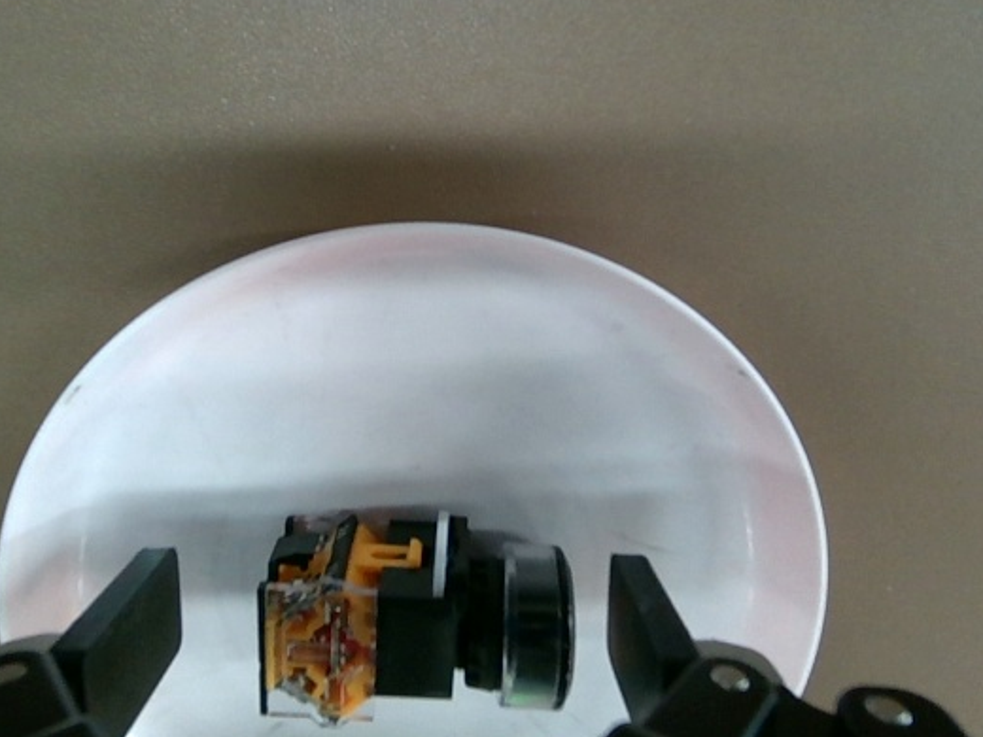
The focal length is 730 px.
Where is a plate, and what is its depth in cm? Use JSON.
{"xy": [492, 377], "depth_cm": 16.5}
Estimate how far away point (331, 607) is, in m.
0.151
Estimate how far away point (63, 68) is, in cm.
14.5
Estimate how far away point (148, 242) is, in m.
0.156
